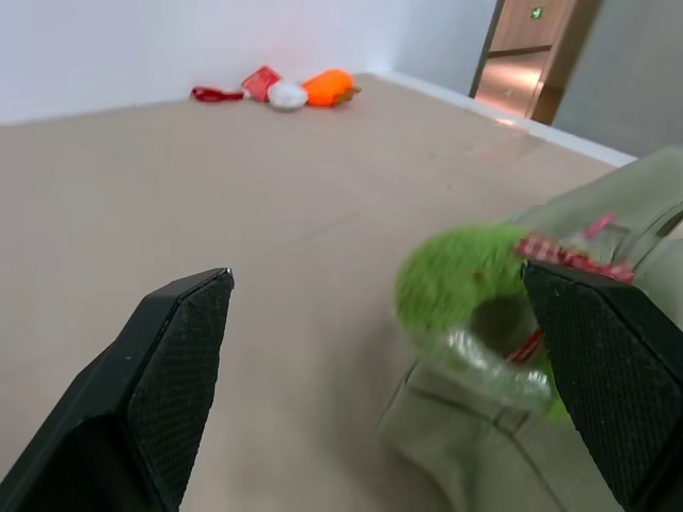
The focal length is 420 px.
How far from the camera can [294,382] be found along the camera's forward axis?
254 millimetres

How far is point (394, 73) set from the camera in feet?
3.019

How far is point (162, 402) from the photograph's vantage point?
65mm

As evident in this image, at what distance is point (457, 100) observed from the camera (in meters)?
0.821

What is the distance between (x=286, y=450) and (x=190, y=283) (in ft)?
0.538

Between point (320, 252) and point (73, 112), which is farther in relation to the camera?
point (73, 112)

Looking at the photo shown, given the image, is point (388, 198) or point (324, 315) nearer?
point (324, 315)

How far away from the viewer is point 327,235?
1.253ft

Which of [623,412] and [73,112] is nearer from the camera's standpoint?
[623,412]

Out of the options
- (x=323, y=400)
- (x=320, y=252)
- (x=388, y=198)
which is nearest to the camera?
(x=323, y=400)

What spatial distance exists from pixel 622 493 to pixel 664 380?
2.1cm

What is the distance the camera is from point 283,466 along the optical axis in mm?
213

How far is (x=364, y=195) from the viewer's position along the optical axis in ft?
1.478

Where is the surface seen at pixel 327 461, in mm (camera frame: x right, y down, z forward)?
(-9, 106, 218)

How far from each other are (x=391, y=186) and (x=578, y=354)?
0.410 m

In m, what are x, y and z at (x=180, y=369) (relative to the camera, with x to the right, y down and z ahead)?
(-0.028, 0.019, 0.072)

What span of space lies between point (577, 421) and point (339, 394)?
184 mm

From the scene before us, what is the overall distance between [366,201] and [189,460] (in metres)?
0.385

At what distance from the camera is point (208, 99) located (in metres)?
0.616

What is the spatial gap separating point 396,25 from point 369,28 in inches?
3.13

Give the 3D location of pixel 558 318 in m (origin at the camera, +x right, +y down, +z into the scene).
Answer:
(0.045, 0.013, 0.088)

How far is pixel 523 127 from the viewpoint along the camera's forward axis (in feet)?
2.477

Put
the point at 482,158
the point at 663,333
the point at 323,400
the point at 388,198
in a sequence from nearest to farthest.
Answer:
the point at 663,333, the point at 323,400, the point at 388,198, the point at 482,158
